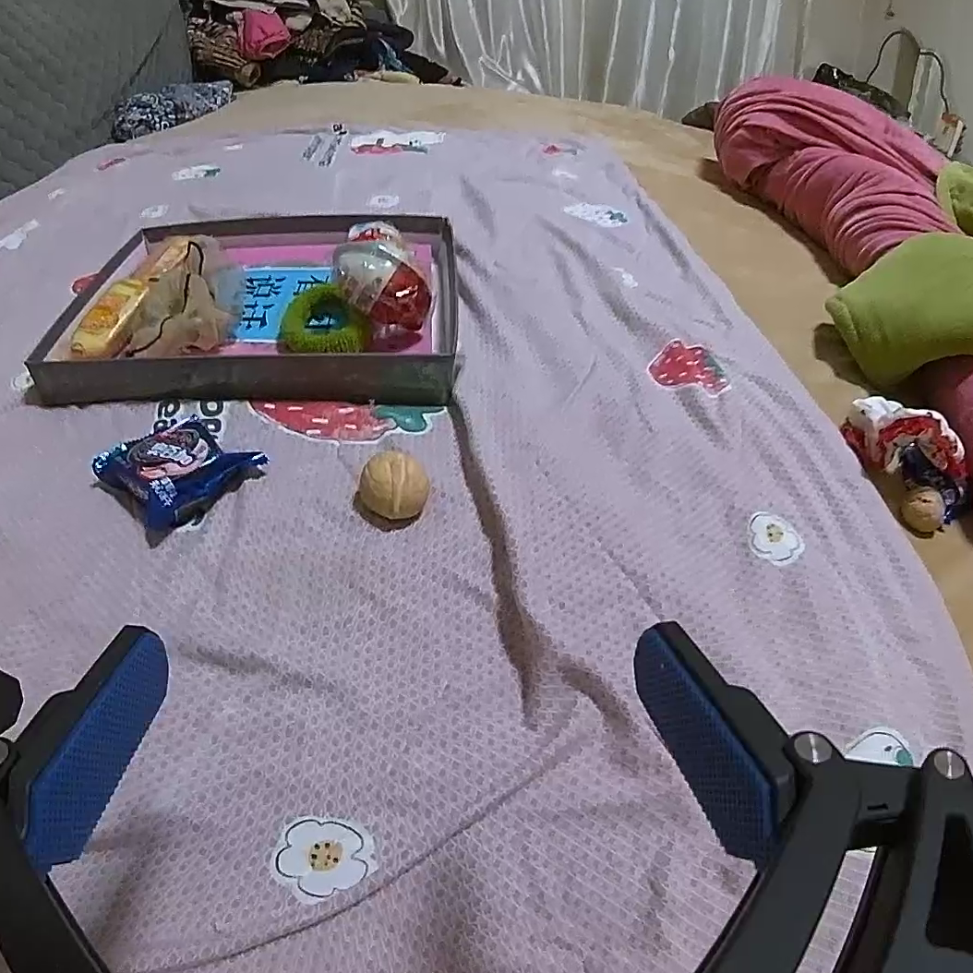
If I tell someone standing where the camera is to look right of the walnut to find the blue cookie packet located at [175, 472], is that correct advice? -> no
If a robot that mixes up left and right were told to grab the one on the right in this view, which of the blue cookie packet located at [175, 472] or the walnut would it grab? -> the blue cookie packet
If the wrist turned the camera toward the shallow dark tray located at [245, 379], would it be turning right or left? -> left
